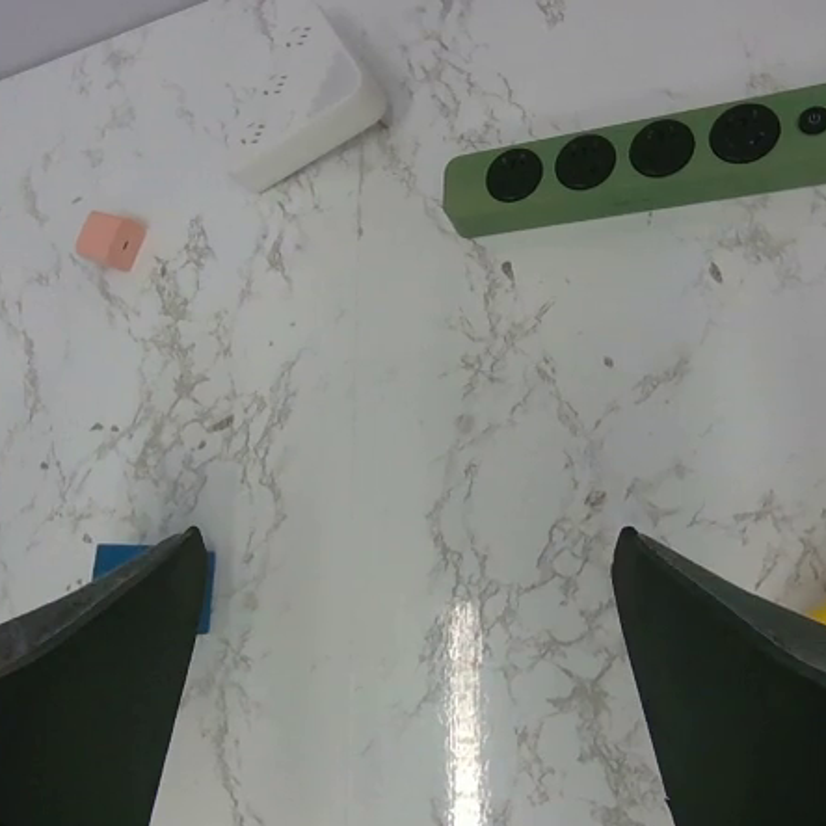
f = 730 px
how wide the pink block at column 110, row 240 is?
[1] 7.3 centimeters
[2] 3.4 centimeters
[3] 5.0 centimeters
[3] 5.0 centimeters
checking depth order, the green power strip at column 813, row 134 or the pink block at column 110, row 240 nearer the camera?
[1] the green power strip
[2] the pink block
[1] the green power strip
